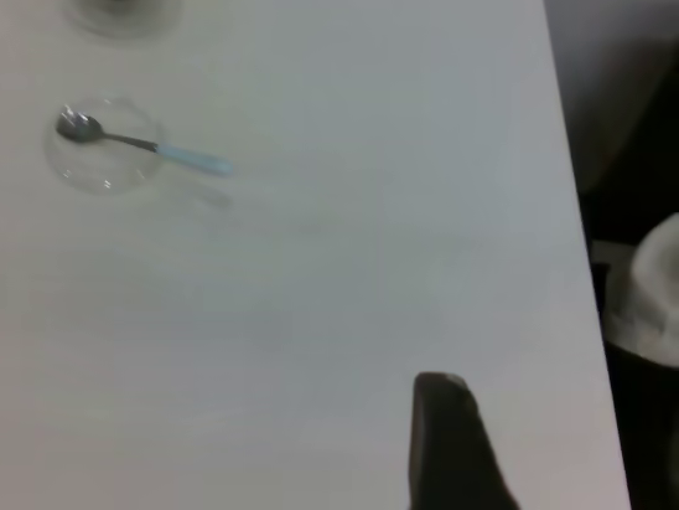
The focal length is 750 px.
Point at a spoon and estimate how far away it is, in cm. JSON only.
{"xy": [79, 128], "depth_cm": 56.3}
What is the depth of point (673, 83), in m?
0.715
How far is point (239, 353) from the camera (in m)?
0.493
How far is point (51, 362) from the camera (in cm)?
47.4
